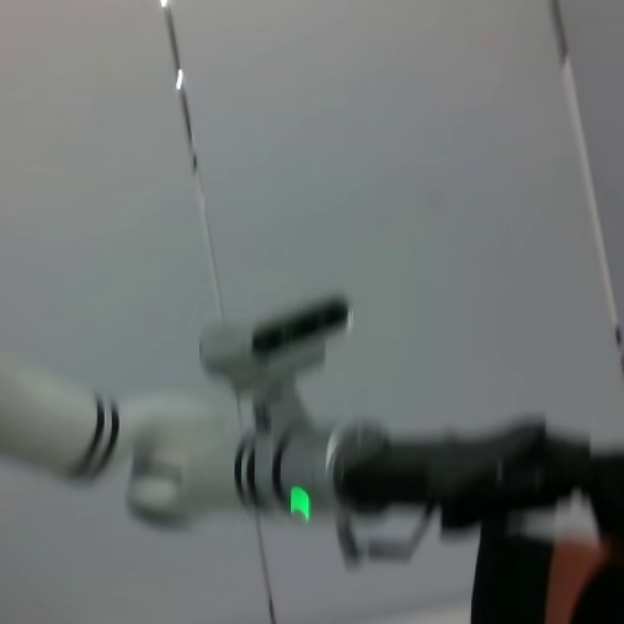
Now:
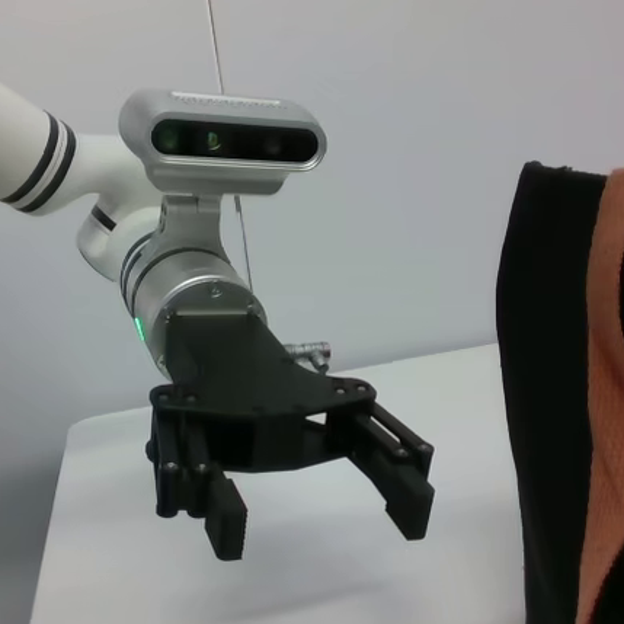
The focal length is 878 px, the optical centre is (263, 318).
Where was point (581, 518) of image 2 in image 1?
out of view
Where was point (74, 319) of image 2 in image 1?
[85, 597]
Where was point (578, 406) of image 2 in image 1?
out of view
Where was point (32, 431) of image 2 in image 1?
out of view
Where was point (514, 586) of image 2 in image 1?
out of view
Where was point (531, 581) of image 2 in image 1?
out of view
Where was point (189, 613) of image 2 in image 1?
out of view
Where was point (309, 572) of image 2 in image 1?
out of view
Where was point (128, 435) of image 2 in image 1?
out of view
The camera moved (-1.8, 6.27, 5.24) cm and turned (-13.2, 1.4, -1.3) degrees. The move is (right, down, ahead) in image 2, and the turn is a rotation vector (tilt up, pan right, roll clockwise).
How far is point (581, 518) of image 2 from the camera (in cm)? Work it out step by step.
Same point in image 1: out of view, so can't triangulate
Depth ≈ 26.0 cm
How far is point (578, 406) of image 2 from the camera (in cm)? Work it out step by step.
Same point in image 1: out of view, so can't triangulate
Depth ≈ 25.9 cm
